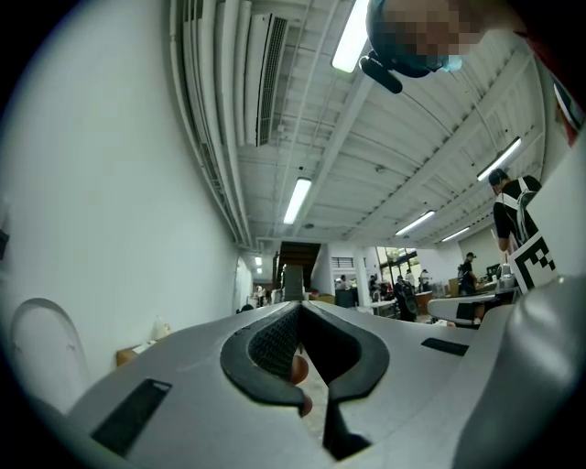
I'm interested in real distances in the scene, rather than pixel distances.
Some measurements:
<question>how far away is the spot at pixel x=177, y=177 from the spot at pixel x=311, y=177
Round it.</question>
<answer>Approximately 1.8m</answer>
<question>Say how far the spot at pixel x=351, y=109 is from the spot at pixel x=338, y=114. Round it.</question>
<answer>Approximately 0.2m</answer>
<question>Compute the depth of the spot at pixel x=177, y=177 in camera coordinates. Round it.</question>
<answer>Approximately 1.1m</answer>
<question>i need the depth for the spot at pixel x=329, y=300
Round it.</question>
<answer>Approximately 3.1m</answer>
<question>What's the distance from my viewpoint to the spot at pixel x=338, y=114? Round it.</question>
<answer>Approximately 1.2m</answer>
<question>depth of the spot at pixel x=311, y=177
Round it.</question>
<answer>Approximately 2.1m</answer>
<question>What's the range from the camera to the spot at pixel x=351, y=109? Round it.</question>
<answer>Approximately 1.0m</answer>
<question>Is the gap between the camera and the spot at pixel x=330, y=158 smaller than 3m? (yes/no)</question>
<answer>Yes</answer>
